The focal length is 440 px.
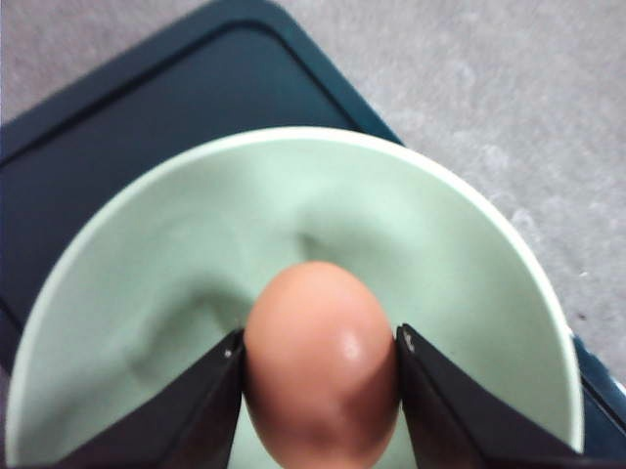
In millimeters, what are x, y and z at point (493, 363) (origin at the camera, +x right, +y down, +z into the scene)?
(49, 38, 131)

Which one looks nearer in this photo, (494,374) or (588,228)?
(494,374)

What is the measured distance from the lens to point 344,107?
18.6 centimetres

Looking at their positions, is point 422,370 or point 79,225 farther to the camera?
point 79,225

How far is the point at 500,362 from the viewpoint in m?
0.129

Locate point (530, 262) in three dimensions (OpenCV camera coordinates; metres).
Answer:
(0.055, 0.008, 0.119)

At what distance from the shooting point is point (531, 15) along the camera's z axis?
0.215 m

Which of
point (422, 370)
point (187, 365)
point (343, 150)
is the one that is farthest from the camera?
point (187, 365)

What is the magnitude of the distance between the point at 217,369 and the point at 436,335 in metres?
0.080

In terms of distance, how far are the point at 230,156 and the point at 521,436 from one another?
0.303 feet

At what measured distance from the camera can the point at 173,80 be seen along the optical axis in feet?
0.608

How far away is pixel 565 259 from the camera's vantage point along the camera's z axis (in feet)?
0.616

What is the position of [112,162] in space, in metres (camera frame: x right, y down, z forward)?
(-0.083, -0.028, 0.174)

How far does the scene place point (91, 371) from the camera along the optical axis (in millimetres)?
120

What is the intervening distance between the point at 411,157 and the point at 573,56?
0.145 meters

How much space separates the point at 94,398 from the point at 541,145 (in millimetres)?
196

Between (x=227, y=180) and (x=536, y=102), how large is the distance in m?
0.153

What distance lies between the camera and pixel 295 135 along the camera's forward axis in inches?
4.72

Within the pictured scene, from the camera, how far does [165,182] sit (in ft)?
0.385

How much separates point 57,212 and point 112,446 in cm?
12.3

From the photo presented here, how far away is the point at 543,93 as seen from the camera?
206mm

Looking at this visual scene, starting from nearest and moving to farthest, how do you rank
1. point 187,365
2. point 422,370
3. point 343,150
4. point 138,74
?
1. point 422,370
2. point 343,150
3. point 187,365
4. point 138,74

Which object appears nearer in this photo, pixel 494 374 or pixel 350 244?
pixel 494 374
